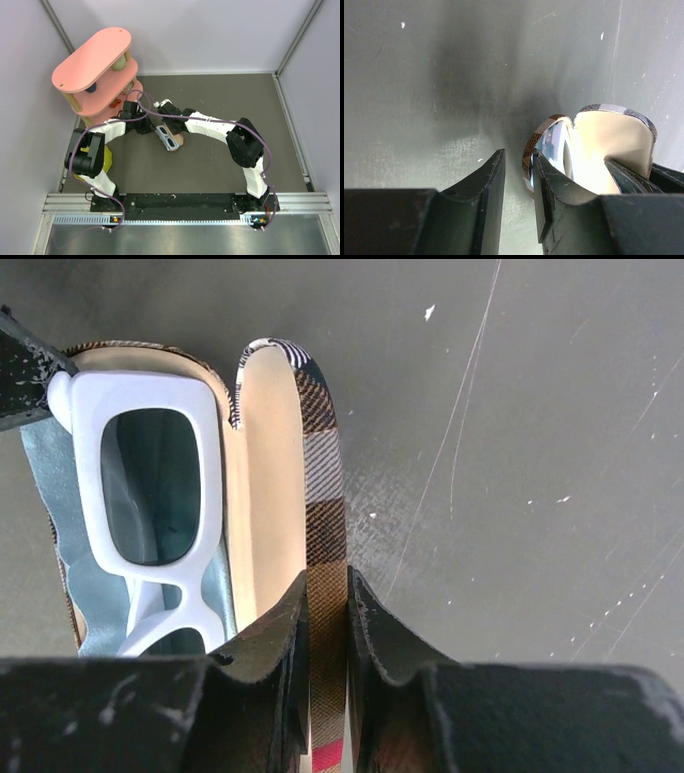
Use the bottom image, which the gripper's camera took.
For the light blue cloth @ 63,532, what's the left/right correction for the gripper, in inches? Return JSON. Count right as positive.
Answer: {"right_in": -3.2}
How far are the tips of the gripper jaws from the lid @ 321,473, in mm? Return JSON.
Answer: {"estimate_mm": 59}
